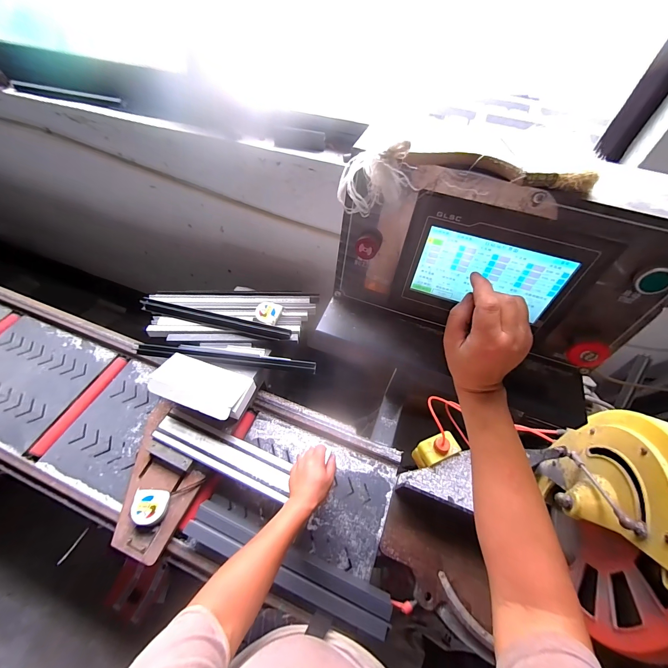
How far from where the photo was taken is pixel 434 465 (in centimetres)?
77.9

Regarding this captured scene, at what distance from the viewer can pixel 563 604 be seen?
0.28 meters

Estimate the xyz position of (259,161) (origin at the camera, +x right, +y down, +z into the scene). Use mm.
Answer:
(-198, -458, 807)

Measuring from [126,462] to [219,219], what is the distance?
0.79 metres

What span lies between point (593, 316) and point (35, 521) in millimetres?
1850

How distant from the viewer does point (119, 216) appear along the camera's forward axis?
4.320 ft

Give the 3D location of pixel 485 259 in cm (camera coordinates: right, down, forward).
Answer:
(17.2, -8.5, 34.6)

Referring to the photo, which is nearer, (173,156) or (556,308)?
(556,308)

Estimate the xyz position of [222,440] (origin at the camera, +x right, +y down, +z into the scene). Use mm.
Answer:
(-266, 253, 723)

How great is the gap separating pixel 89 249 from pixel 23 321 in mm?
641

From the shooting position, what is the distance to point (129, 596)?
1.15 m

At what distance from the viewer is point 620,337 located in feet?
1.17

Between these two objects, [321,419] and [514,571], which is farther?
[321,419]

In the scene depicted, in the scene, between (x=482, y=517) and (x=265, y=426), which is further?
(x=265, y=426)

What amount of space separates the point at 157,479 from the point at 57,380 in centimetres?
46.9

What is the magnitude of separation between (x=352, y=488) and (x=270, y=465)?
21.4 centimetres

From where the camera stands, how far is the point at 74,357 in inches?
36.86

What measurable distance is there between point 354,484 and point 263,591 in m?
0.37

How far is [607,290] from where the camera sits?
12.88 inches

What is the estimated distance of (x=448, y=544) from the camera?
68.6 cm

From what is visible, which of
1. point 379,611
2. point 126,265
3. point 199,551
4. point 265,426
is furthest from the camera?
point 126,265

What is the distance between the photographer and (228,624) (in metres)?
0.37

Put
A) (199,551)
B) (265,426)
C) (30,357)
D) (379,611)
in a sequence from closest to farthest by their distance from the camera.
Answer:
(379,611) → (199,551) → (265,426) → (30,357)
